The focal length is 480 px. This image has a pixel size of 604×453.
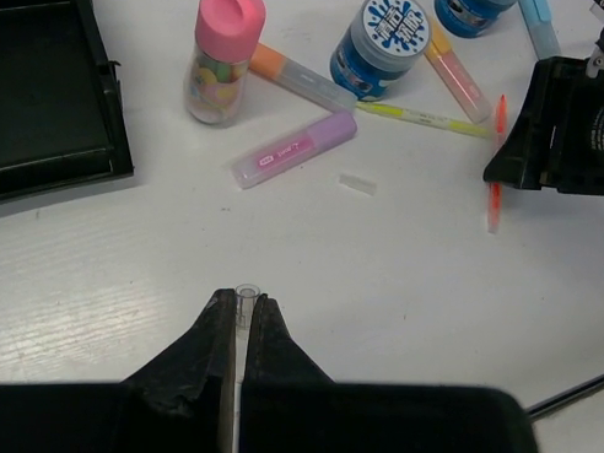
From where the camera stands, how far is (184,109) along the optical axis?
404 mm

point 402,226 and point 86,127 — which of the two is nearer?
point 86,127

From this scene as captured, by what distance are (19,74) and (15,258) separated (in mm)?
147

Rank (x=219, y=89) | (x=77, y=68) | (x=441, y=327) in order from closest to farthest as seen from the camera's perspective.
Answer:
(x=219, y=89)
(x=77, y=68)
(x=441, y=327)

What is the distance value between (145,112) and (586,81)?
336mm

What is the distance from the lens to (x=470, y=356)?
425 millimetres

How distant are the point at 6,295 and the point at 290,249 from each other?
21.7cm

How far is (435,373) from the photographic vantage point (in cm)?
41.2

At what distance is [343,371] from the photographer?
0.389m

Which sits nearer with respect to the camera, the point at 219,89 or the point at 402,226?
the point at 219,89

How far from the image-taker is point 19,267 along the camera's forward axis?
1.101ft

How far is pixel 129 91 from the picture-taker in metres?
0.394

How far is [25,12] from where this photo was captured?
1.249 feet

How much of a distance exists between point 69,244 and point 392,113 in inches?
11.95

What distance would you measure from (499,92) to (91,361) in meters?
0.454

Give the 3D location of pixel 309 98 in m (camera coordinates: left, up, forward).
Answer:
(-0.007, 0.114, 0.440)

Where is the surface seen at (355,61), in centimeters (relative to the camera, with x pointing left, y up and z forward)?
(-4.4, 13.7, 41.5)

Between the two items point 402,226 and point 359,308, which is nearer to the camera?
point 359,308

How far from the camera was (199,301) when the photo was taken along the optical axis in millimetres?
368

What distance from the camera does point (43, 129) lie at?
36.3cm

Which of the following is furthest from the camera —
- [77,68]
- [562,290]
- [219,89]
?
[562,290]

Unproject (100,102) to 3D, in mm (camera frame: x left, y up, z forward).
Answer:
(145, 89, 341)

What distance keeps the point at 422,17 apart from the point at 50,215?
0.336m
